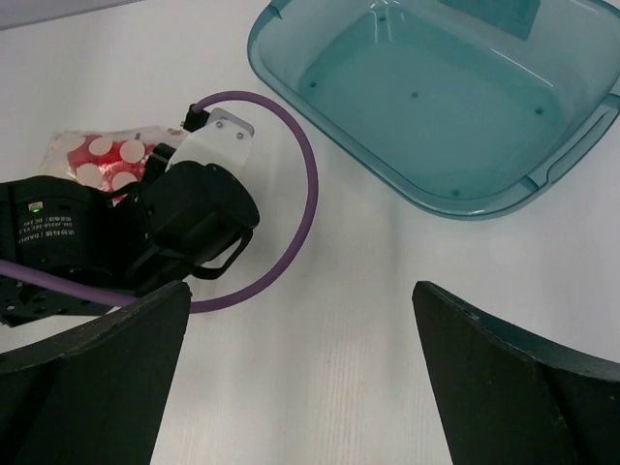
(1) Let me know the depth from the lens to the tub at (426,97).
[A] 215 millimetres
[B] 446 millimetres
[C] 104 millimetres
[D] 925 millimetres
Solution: [B] 446 millimetres
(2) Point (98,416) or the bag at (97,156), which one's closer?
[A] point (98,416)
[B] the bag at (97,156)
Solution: [A] point (98,416)
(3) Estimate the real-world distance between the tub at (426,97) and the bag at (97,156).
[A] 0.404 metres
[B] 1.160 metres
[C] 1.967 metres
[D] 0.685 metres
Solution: [A] 0.404 metres
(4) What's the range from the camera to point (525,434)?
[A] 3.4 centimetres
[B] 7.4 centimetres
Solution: [B] 7.4 centimetres
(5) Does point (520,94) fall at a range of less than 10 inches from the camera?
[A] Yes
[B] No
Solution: [B] No
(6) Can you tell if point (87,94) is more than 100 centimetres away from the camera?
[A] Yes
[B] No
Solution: [B] No
